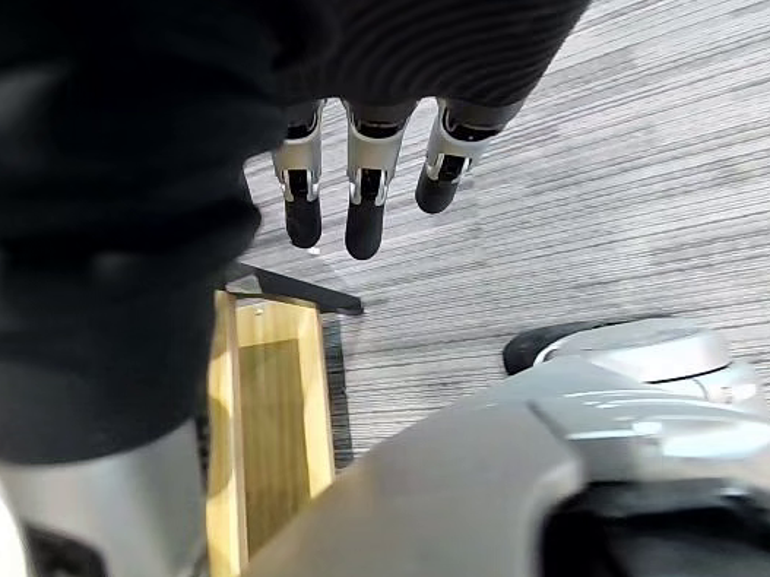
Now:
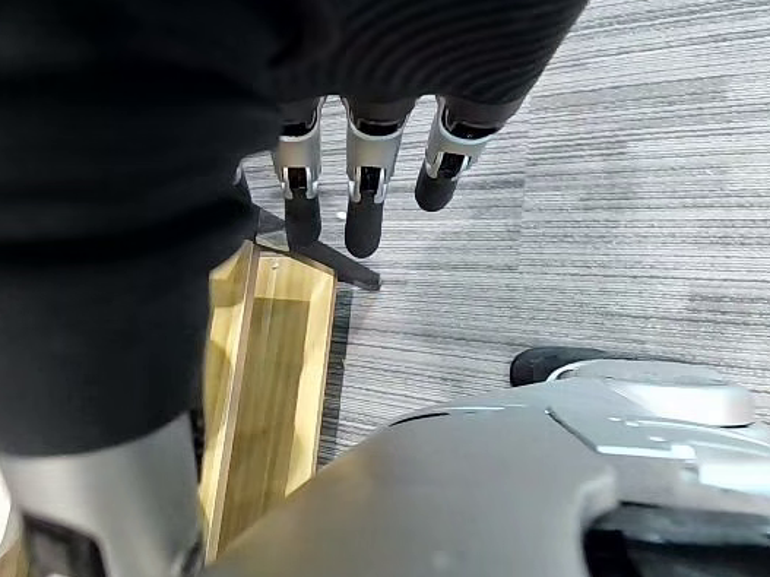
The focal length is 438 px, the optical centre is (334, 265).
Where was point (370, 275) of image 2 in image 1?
[351, 301]
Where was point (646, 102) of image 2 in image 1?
[564, 86]
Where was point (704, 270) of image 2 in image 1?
[658, 225]
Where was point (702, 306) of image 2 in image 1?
[664, 258]
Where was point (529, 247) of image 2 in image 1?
[493, 241]
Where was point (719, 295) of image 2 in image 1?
[678, 244]
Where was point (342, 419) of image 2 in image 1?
[356, 448]
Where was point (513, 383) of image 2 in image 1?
[509, 372]
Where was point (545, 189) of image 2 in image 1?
[494, 184]
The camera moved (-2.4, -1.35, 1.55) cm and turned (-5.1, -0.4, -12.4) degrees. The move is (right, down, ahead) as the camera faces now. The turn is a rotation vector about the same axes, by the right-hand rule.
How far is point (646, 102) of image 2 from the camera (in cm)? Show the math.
In image 1: (564, 86)
Lens distortion: small
Without the rotation = (564, 86) rotated by (5.1, 0.4, 12.4) degrees = (615, 95)
Shift in x = 615 - 646 = -31 px
Pixels from centre = 615 - 334 = 281 px
Depth = (focal length * move right - pixels from centre * move ahead) / shift = (438 * (-2.4) - 281 * 1.55) / (-31) = (-1051.2 - 435.55) / (-31) = -1486.75 / (-31) = 48.0 cm
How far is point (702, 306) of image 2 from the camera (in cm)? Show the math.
In image 1: (664, 258)
Lens distortion: small
Without the rotation = (664, 258) rotated by (5.1, 0.4, 12.4) degrees = (666, 291)
Shift in x = 666 - 702 = -36 px
Pixels from centre = 666 - 334 = 332 px
Depth = (focal length * move right - pixels from centre * move ahead) / shift = (438 * (-2.4) - 332 * 1.55) / (-36) = (-1051.2 - 514.6) / (-36) = -1565.8 / (-36) = 43.5 cm
